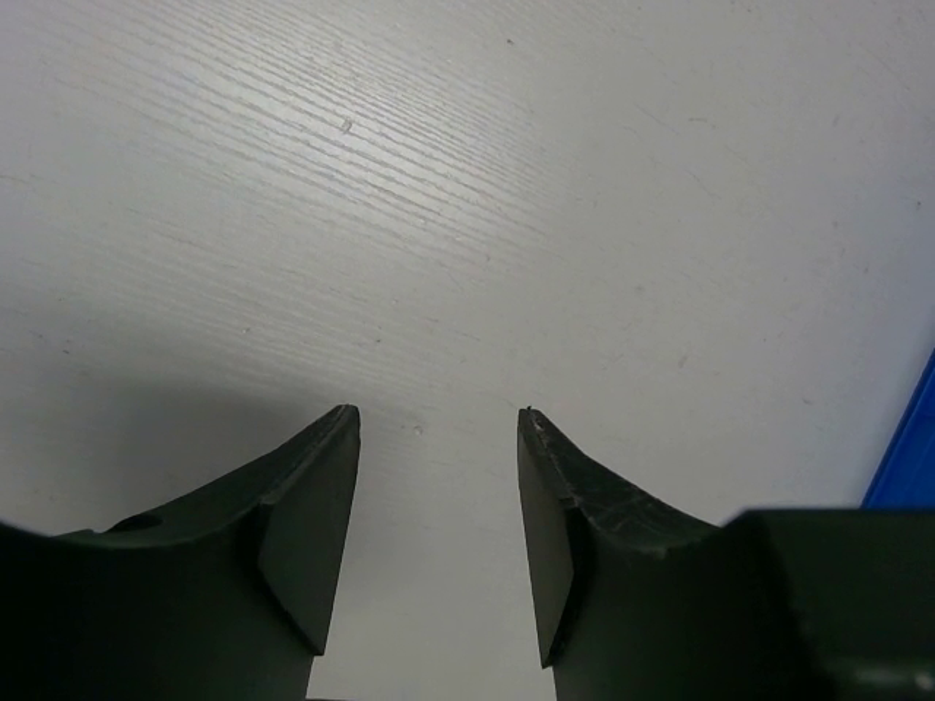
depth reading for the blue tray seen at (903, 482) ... 14.4 inches
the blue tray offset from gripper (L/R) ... right by 11.5 inches
